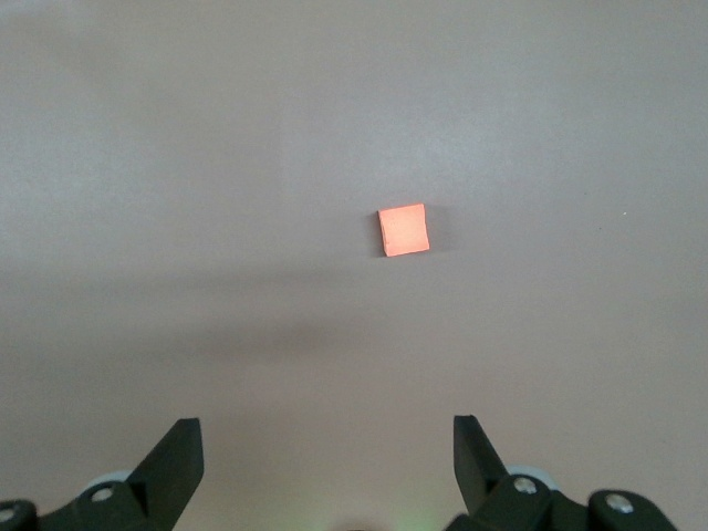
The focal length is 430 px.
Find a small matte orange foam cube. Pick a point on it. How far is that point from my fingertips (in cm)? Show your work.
Where the fingertips would meet: at (328, 423), depth ~ 16.4 cm
Small matte orange foam cube: at (404, 231), depth ~ 59.4 cm
Forward = object depth - fingertip depth = 59.4 - 16.4 = 43.0 cm
Right of the fingertips ~ 7.7 cm
Down from the fingertips ~ -10.9 cm
Distance = sqrt(forward**2 + right**2 + down**2) = sqrt(43.0**2 + 7.7**2 + (-10.9)**2) = 45.0 cm
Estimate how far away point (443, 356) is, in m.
0.669
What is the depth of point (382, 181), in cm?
62.7
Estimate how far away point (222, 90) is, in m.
0.611
